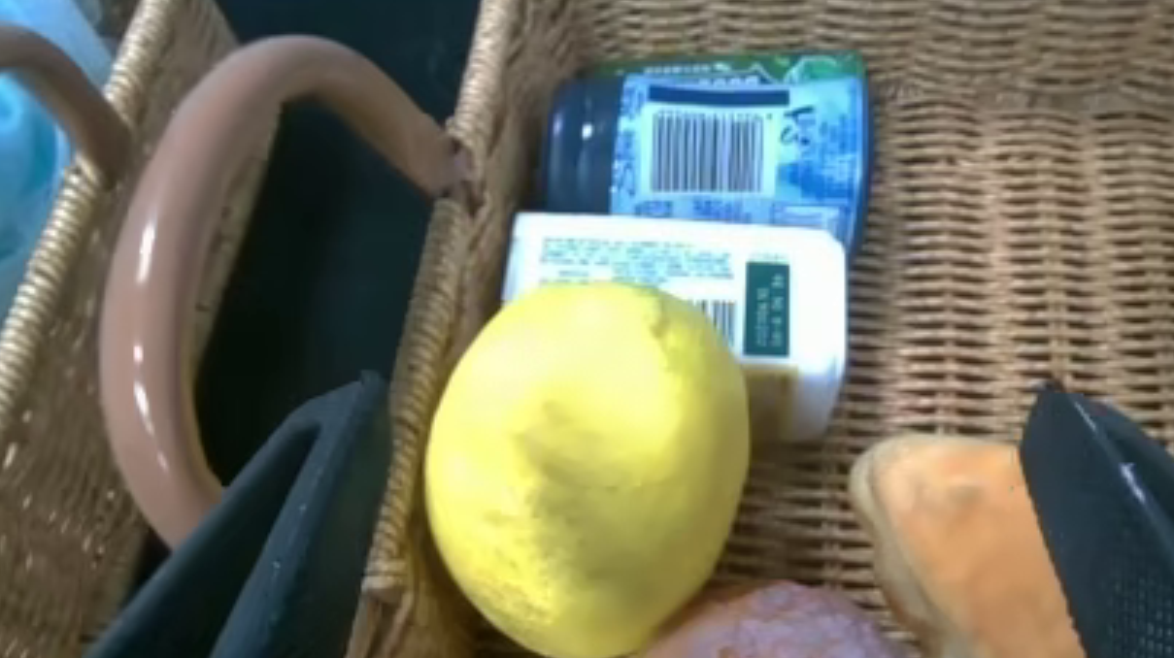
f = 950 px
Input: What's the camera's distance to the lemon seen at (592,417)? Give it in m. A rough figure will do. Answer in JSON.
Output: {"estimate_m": 0.16}
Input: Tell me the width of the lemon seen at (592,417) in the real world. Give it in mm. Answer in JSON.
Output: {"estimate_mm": 59}
